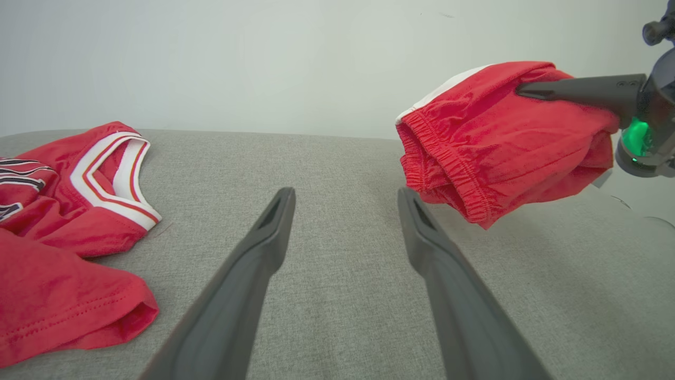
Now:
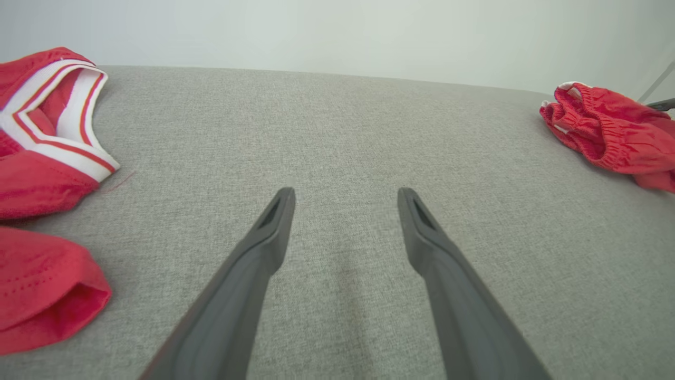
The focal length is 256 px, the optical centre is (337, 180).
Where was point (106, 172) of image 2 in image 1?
[153, 223]
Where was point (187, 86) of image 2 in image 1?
[210, 152]
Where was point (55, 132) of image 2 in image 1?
[113, 190]
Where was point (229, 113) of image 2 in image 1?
[242, 175]
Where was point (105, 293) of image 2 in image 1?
[155, 311]
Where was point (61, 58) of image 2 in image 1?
[117, 130]
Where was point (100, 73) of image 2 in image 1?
[144, 141]
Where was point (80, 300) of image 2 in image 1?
[136, 316]
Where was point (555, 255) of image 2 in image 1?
[496, 295]
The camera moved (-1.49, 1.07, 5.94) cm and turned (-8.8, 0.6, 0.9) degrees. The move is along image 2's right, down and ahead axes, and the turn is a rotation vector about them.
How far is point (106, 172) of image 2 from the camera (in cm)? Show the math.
Match in image 1: (153, 223)
Lens distortion: too large to triangulate
Estimated depth ≈ 14.6 cm
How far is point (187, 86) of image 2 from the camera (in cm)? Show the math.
Match in image 1: (210, 152)
Lens distortion: small
Corrected for the turn = (210, 152) rotated by (8.8, -0.6, -0.9) degrees = (202, 113)
Parallax in y = 113 - 86 = 27 px
Pixels from centre = 113 - 180 = -67 px
Depth = (focal length × move down - pixels from centre × move ahead) / parallax = (256 × 1.07 - (-67) × 5.94) / 27 = (273.92 - (-397.98)) / 27 = 671.9 / 27 = 24.9 cm
